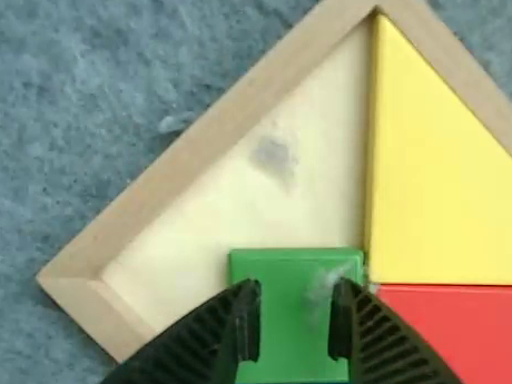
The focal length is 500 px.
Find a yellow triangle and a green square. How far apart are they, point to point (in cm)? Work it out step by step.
Yellow triangle: at (450, 188), depth ~ 13.0 cm
Green square: at (295, 278), depth ~ 13.1 cm
Difference across the image ~ 4.6 cm
Depth difference = 13.1 - 13.0 = 0.1 cm
Distance = sqrt(difference across the image**2 + depth difference**2) = sqrt(4.6**2 + 0.1**2) = 4.6 cm
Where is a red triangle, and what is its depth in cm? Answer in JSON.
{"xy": [473, 334], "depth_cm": 13.3}
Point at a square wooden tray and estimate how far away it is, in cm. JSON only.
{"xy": [205, 128], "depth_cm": 12.6}
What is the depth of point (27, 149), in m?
0.134
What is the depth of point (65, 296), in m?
0.130
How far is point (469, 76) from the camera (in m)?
0.128
